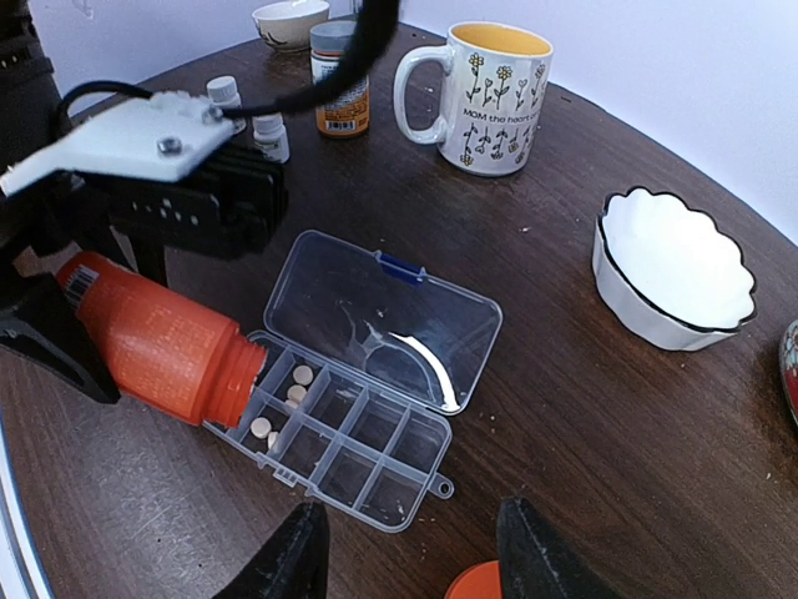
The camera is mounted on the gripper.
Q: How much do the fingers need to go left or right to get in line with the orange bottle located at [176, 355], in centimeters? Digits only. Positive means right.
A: -9
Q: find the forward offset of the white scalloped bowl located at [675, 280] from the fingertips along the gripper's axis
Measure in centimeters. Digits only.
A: 21
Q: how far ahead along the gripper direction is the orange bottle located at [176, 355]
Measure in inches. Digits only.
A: 3
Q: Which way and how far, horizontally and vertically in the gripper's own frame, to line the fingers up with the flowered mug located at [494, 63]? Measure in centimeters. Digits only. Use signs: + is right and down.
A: [6, -13]
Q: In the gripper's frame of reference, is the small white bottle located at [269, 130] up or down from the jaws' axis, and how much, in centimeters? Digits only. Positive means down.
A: -8
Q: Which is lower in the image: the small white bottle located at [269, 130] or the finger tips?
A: the finger tips
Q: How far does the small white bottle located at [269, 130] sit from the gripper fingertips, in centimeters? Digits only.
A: 33
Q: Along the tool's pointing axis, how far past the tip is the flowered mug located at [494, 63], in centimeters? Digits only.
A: 26
